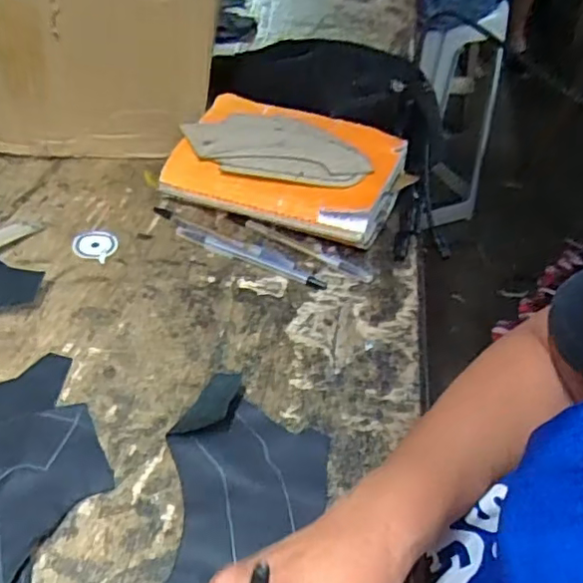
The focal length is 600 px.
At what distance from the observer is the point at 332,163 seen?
57.1cm

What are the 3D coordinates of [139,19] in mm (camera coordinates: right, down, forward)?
(-136, -231, 563)

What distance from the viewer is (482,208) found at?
195.4 centimetres

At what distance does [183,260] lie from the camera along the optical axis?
1.745 ft

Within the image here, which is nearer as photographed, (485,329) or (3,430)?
(3,430)

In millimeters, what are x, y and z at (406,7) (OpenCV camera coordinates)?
(168, -422, 1045)

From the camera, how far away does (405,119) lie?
2.067 ft

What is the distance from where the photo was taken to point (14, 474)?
0.34 metres

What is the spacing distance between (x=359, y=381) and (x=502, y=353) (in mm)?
105

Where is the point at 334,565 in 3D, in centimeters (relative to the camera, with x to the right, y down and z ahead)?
(1.8, 11.4, 23.6)

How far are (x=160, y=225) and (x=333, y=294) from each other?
6.95 inches

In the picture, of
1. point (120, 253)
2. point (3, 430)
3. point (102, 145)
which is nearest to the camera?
point (3, 430)

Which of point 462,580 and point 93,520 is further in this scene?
point 93,520

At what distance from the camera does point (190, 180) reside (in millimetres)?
570

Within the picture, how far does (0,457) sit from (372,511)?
234mm

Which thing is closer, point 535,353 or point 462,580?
point 462,580

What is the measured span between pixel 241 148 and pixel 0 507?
1.256ft

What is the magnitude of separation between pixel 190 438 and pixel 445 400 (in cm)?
16.0

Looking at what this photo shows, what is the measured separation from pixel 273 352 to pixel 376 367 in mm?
77

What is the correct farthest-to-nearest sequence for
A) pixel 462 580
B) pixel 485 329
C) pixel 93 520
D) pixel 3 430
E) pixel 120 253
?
pixel 485 329, pixel 120 253, pixel 3 430, pixel 93 520, pixel 462 580

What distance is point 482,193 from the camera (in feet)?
6.43

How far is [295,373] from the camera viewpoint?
17.28 inches

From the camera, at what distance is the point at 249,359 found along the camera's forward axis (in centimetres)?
44.3
